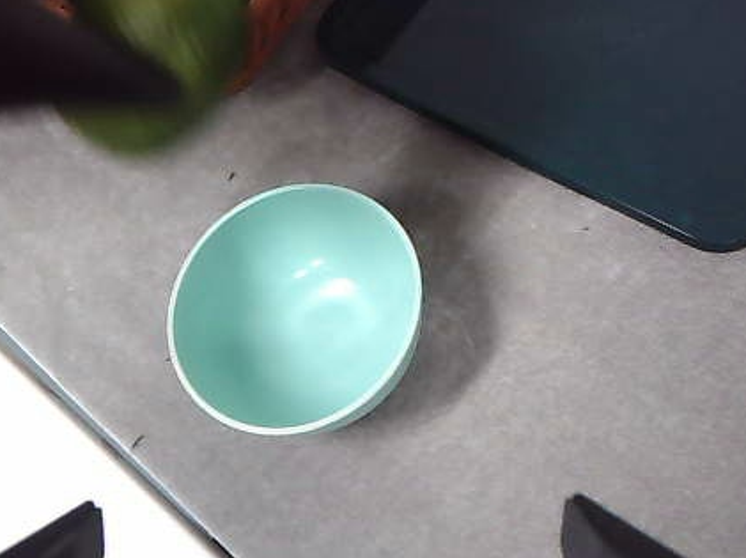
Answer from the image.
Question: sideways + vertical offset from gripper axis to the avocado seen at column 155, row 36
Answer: left by 2.1 inches and up by 2.7 inches

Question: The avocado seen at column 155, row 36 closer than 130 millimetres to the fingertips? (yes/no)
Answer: no

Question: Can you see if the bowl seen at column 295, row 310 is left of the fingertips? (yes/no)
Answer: yes

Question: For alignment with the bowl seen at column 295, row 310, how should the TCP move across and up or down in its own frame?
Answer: left by 0.8 inches and down by 2.5 inches

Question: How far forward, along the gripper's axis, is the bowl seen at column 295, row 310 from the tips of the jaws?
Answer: 10.9 inches

